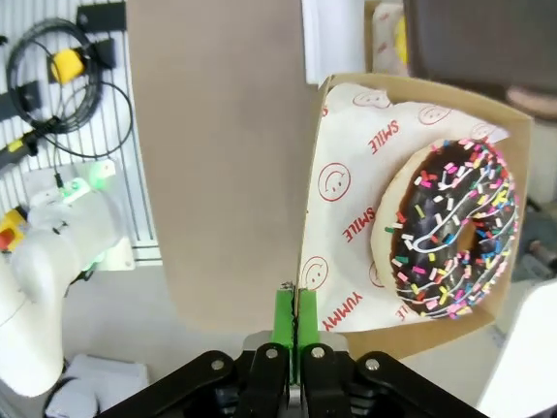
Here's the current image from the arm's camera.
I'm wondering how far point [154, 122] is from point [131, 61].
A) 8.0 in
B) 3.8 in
B)
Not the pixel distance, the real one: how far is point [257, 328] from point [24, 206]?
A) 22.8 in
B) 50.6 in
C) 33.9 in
A)
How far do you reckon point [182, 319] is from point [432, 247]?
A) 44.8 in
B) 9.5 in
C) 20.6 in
C)
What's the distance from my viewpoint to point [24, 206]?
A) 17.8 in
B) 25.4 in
B)
